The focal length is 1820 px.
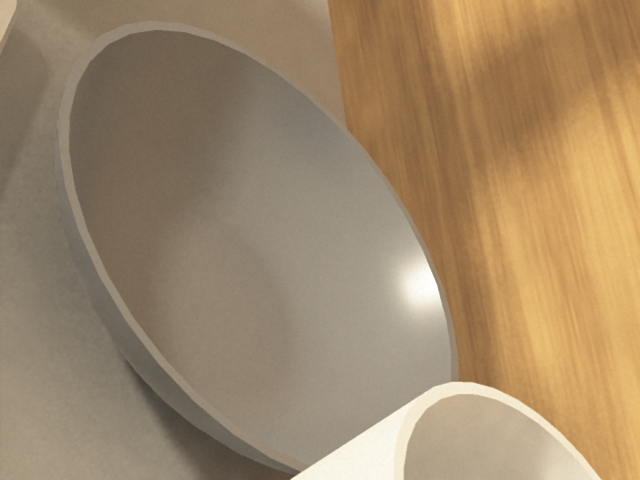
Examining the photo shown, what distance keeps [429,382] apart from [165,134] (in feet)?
0.336

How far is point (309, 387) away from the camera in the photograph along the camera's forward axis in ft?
1.672

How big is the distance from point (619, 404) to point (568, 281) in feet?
0.235

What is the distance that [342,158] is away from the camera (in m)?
0.543

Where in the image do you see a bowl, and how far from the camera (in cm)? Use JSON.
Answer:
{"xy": [243, 246], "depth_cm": 52.4}

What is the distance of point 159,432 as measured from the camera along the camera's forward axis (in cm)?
46.3

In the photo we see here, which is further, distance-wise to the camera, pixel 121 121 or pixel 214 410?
pixel 121 121

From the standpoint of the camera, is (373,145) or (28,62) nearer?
(28,62)

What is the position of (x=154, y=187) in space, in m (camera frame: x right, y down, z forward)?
(-0.046, -0.015, 0.509)

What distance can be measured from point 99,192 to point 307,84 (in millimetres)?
137

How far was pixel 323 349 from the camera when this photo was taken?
1.712 feet

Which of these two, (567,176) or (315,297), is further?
(567,176)

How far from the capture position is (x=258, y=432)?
18.88 inches

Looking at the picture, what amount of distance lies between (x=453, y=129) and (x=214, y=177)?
39.5 centimetres

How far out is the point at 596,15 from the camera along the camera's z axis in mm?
861

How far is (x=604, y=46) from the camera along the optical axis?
2.786 ft

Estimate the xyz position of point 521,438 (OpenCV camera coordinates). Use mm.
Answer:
(47, 47, 427)

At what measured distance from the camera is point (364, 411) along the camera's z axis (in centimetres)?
50.6
